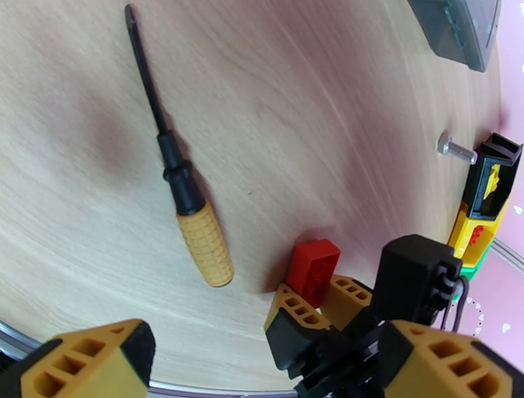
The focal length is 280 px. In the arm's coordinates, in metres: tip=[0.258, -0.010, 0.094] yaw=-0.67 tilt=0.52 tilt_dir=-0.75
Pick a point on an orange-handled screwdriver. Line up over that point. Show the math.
Orange-handled screwdriver: at (196, 222)
Going straight down, the gripper lands at: (202, 240)
Offset right in the picture ≈ -0.002 m
Offset up in the picture ≈ 0.010 m
Picture right, in the arm's axes = (cos(yaw), sin(yaw)) = (cos(-0.67), sin(-0.67)) = (0.784, -0.621)
Picture up, in the arm's axes = (-sin(yaw), cos(yaw)) = (0.621, 0.784)
Move = offset right × picture right + offset up × picture up = -0.002 × (0.784, -0.621) + 0.010 × (0.621, 0.784) = (0.005, 0.009) m
Target = tip + move = (0.258, -0.010) + (0.005, 0.009) = (0.263, -0.001) m
Distance to move = √(0.005² + 0.009²) = 0.010 m
Lined up already (within 0.02 m)? 0.010 < 0.02, so yes
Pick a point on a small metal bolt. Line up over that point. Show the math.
Small metal bolt: at (456, 148)
Going straight down, the gripper lands at: (202, 240)
Offset right in the picture ≈ 0.280 m
Offset up in the picture ≈ 0.023 m
Picture right, in the arm's axes = (cos(yaw), sin(yaw)) = (cos(-0.67), sin(-0.67)) = (0.784, -0.621)
Picture up, in the arm's axes = (-sin(yaw), cos(yaw)) = (0.621, 0.784)
Move = offset right × picture right + offset up × picture up = 0.280 × (0.784, -0.621) + 0.023 × (0.621, 0.784) = (0.234, -0.156) m
Target = tip + move = (0.258, -0.010) + (0.234, -0.156) = (0.492, -0.166) m
Distance to move = √(0.234² + (-0.156)²) = 0.281 m
Lined up already (within 0.02 m)? 0.281 ≥ 0.02, so no
